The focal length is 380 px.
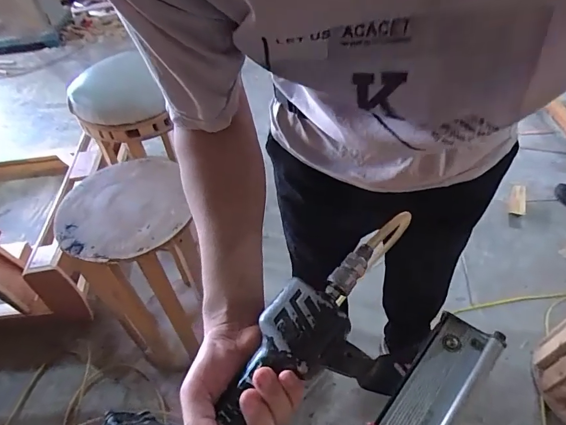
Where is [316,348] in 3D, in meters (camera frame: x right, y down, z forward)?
(0.026, 0.107, 0.299)

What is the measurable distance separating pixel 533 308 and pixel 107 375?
1316 mm

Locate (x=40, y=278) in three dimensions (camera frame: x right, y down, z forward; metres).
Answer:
(-0.734, 0.199, 1.126)

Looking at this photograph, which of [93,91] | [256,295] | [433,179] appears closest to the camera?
[256,295]

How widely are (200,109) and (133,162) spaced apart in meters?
0.67

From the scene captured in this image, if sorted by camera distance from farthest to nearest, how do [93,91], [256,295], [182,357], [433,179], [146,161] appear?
[182,357], [93,91], [146,161], [433,179], [256,295]

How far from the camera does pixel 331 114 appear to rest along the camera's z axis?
1.286ft

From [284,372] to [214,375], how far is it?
5.7 cm

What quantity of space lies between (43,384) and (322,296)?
1.16m

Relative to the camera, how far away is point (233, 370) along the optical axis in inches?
12.26

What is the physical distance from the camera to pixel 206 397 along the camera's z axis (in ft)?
0.95

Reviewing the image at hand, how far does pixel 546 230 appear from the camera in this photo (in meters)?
1.41

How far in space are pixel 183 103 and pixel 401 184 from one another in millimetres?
300

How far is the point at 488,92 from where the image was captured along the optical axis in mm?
269

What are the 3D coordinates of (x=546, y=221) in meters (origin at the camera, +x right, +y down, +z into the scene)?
(0.972, 0.035, 1.427)

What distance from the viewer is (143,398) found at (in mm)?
1089

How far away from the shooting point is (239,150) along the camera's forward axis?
1.251ft

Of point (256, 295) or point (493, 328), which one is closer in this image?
point (256, 295)

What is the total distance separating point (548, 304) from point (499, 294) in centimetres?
13.1

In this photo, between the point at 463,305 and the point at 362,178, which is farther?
the point at 463,305

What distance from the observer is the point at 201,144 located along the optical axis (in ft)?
1.24

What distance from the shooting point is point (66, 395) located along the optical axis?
1.11 m

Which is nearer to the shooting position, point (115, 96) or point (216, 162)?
point (216, 162)
